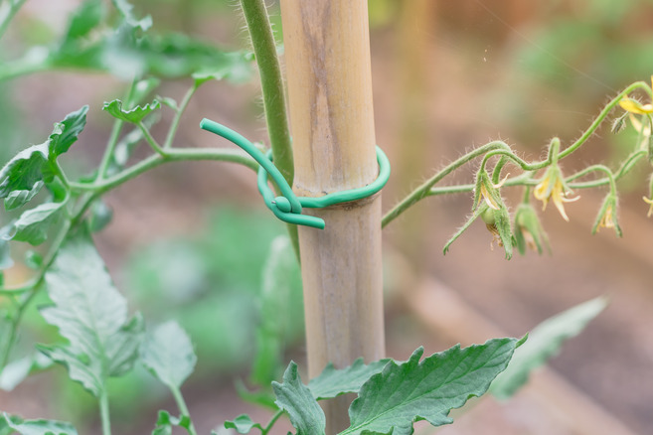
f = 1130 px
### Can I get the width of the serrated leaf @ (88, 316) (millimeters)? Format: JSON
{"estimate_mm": 34}

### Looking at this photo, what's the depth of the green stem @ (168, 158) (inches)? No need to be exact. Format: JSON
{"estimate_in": 15}

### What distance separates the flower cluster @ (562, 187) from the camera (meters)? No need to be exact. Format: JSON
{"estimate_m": 0.34}

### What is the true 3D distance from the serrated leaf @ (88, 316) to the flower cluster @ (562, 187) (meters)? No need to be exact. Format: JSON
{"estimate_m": 0.17}

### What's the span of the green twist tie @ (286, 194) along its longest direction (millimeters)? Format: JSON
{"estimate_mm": 57}

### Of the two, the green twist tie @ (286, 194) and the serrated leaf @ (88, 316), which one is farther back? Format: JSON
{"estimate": "serrated leaf"}

